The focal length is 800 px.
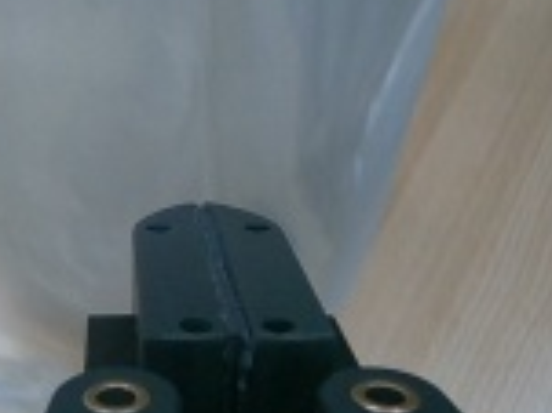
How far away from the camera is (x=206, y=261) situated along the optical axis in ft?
0.397

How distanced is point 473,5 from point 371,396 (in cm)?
27.0

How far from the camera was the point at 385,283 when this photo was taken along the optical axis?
0.240 metres

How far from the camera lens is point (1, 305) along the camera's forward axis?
0.229 meters

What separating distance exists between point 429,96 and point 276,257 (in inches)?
7.09

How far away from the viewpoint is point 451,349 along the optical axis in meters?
0.227

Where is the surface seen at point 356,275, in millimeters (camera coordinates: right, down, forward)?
(23, 21, 241)

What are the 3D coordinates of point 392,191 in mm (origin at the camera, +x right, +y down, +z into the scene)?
(36, -4, 262)

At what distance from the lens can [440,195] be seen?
0.860 feet

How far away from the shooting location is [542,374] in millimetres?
224

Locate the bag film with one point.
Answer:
(5, 100)

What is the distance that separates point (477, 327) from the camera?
0.232m

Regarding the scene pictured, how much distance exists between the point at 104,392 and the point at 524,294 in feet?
0.603

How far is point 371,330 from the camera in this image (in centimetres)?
22.9
